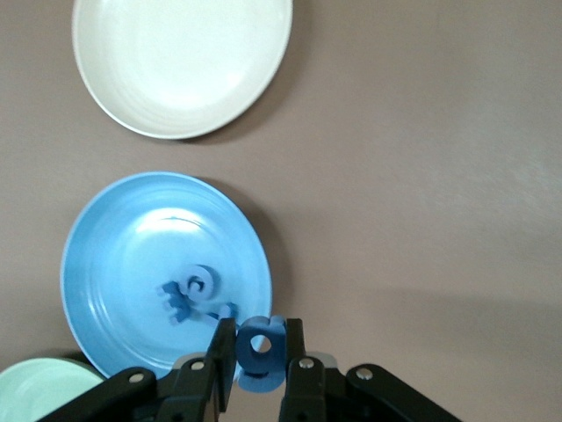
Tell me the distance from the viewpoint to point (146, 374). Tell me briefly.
The camera sees point (146, 374) at a depth of 111 mm.
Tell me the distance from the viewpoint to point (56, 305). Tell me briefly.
The camera sees point (56, 305) at a depth of 342 mm.
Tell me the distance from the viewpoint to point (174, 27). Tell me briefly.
The camera sees point (174, 27) at a depth of 307 mm.
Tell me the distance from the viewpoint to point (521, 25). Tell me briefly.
The camera sees point (521, 25) at a depth of 254 mm.
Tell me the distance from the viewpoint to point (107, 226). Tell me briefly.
The camera sees point (107, 226) at a depth of 313 mm.
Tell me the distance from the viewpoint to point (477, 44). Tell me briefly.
The camera sees point (477, 44) at a depth of 261 mm.
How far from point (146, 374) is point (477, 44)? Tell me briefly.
The actual distance between point (477, 44) and point (146, 374) is close to 307 mm.
